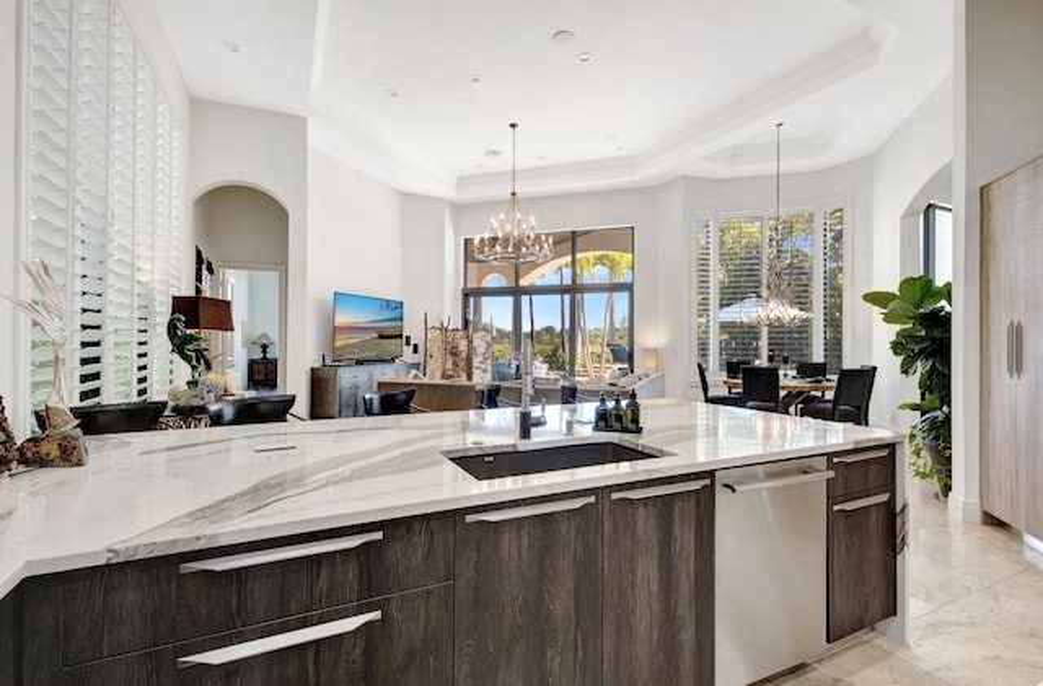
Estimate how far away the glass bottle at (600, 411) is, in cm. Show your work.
Edge pixels: (602, 392), (600, 430)
Real size ≈ 15.3 cm
Apparent size = √((602 − 600)² + (430 − 392)²) = 38 px
Focal length ≈ 510 px
Depth = focal length × real size ÷ apparent size = 510 × 15.3 ÷ 38 = 205.3 cm
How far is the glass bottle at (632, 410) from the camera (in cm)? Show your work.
Edge pixels: (631, 389), (634, 433)
Real size ≈ 17.1 cm
Apparent size = √((634 − 631)² + (433 − 389)²) = 44 px
Depth = focal length × real size ÷ apparent size = 510 × 17.1 ÷ 44 = 198.2 cm
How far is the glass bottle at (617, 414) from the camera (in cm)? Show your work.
Edge pixels: (616, 393), (616, 431)
Real size ≈ 14.9 cm
Apparent size = 431 − 393 = 38 px
Depth = focal length × real size ÷ apparent size = 510 × 14.9 ÷ 38 = 200.0 cm
